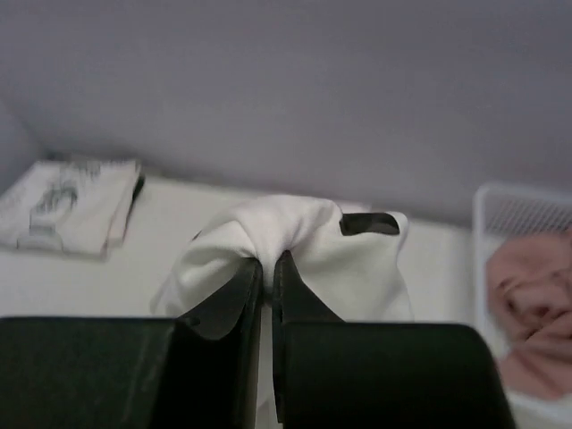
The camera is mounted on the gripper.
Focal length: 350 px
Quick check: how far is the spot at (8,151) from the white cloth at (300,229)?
Approx. 33.6 in.
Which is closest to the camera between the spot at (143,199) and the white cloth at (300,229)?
The white cloth at (300,229).
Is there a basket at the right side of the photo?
Yes, there is a white basket at the right side.
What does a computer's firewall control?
Incoming and outgoing network traffic
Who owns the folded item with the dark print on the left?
I can't tell from the photo who owns it.
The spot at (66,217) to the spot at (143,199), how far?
Approx. 5.6 in.
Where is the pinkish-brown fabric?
The pinkish-brown fabric is in the white container on the right.
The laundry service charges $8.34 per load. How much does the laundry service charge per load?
It charges $8.34 per load.
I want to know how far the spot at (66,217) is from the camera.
Approx. 25.5 in.
